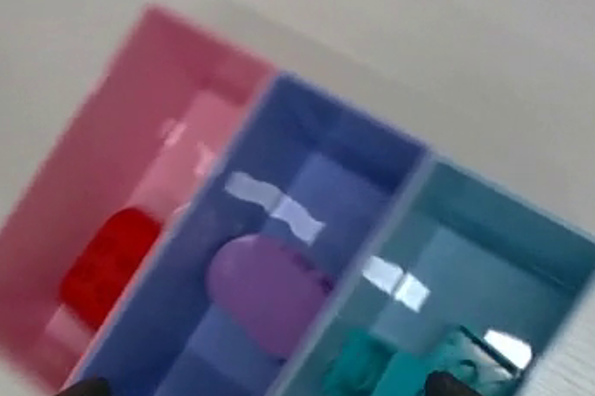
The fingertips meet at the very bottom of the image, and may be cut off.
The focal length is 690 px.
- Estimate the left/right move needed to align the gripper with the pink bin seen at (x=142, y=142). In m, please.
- left by 0.070 m
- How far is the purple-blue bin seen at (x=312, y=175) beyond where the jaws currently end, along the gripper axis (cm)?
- 18.6 cm
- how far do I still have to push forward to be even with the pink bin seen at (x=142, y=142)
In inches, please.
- 8.1 in
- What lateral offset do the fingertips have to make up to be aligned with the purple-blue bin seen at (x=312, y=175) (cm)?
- right by 1.7 cm
